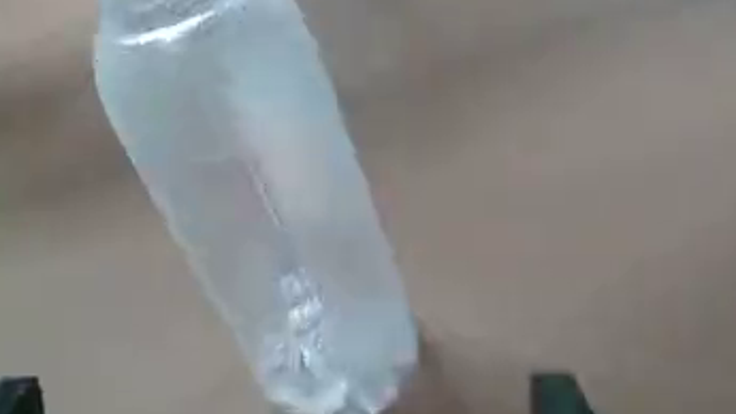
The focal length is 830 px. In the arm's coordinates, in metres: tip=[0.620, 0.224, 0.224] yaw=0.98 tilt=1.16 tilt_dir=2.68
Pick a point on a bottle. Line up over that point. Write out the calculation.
Bottle: pixel (212, 80)
Going straight down, the gripper lands: below the picture
Offset right in the picture ≈ -0.044 m
Offset up in the picture ≈ 0.156 m
Picture right, in the arm's axes = (cos(yaw), sin(yaw)) = (cos(0.98), sin(0.98)) = (0.557, 0.830)
Picture up, in the arm's axes = (-sin(yaw), cos(yaw)) = (-0.830, 0.557)
Move = offset right * picture right + offset up * picture up = -0.044 * (0.557, 0.830) + 0.156 * (-0.830, 0.557) = (-0.154, 0.050) m
Target = tip + move = (0.620, 0.224) + (-0.154, 0.050) = (0.466, 0.274) m
Length of the move = sqrt((-0.154)^2 + 0.050^2) = 0.162 m
Already lined up (within 0.02 m)? 0.162 >= 0.02, so no
